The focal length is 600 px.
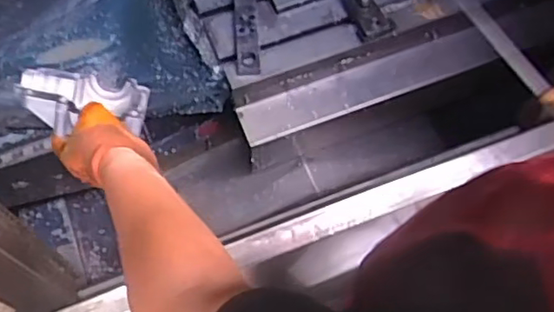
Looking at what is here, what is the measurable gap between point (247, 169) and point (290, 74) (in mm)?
350

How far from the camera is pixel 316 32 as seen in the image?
1103 millimetres

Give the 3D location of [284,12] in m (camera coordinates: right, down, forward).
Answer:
(0.014, -0.264, 1.103)

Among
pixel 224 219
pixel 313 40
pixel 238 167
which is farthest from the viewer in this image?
pixel 238 167

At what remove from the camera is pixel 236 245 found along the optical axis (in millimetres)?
938

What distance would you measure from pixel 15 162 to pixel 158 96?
30.6cm

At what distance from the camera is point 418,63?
3.786 ft

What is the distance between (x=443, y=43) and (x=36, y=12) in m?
0.841

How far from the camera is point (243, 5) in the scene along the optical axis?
3.600 ft

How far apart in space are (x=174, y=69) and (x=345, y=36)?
1.123 feet

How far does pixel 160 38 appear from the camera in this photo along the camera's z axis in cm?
122.1

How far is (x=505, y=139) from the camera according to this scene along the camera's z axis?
1057 mm

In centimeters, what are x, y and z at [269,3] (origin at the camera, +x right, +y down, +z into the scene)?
(-1.4, -28.2, 110.5)

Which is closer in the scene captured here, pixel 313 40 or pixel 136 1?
pixel 313 40

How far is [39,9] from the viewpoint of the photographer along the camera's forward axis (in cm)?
126.1

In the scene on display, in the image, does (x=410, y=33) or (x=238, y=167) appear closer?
(x=410, y=33)

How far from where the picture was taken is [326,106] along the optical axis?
44.05 inches

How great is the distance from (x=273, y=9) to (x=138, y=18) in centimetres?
32.9

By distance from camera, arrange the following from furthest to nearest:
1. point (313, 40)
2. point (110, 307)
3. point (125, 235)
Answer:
point (313, 40) → point (110, 307) → point (125, 235)

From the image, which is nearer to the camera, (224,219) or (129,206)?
(129,206)

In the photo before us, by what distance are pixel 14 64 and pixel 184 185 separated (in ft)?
1.429

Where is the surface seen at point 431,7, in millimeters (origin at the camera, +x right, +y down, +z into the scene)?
(286, -274, 1107)

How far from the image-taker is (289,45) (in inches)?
42.87
